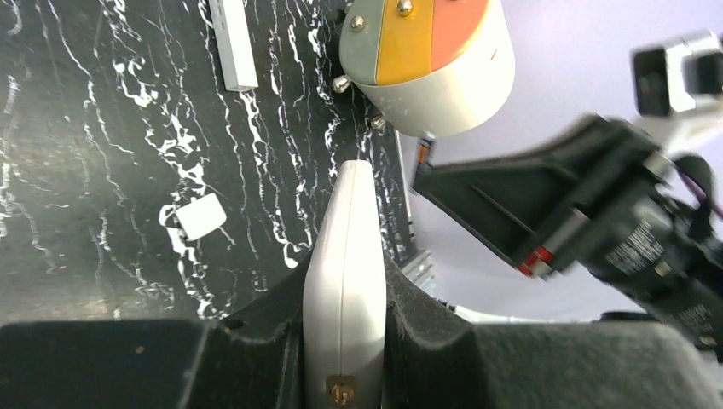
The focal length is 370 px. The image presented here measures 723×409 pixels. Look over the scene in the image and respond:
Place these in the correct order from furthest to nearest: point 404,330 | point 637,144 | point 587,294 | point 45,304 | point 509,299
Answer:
1. point 509,299
2. point 587,294
3. point 45,304
4. point 637,144
5. point 404,330

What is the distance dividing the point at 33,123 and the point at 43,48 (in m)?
0.059

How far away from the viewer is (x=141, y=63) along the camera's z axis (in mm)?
336

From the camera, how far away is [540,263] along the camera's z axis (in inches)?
8.43

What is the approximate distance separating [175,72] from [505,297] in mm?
753

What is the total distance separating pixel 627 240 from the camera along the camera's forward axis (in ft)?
0.674

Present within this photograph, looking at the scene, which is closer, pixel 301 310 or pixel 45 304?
pixel 301 310

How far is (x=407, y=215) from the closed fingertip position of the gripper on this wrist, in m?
0.673

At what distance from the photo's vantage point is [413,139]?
2.819 feet

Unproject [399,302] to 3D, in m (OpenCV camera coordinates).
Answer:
(0.011, 0.023, 0.088)

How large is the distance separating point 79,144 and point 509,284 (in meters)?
0.782

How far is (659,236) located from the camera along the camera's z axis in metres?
0.204

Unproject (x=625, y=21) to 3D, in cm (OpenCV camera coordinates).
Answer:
(44.7, -30.8, 60.1)

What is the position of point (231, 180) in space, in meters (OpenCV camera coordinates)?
(-0.139, -0.031, 0.414)

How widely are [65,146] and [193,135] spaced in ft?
0.375

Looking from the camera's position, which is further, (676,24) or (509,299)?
(509,299)

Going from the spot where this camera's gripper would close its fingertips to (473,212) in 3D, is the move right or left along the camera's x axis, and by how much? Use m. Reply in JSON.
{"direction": "right", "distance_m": 0.077}

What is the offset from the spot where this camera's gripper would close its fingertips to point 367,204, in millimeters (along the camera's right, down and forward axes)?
(7, -19, -28)

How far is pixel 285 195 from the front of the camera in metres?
0.485

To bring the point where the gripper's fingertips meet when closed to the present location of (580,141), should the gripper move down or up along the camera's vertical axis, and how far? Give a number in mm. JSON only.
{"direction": "up", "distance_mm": 57}

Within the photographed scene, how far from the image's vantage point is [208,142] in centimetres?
39.1

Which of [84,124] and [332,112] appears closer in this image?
[84,124]

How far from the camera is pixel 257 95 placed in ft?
1.499

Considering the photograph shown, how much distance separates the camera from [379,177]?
711 millimetres

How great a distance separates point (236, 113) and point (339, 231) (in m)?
0.368

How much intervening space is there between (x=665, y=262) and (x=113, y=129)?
40.8 cm

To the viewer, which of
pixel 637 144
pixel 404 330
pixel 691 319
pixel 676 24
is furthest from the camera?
pixel 676 24
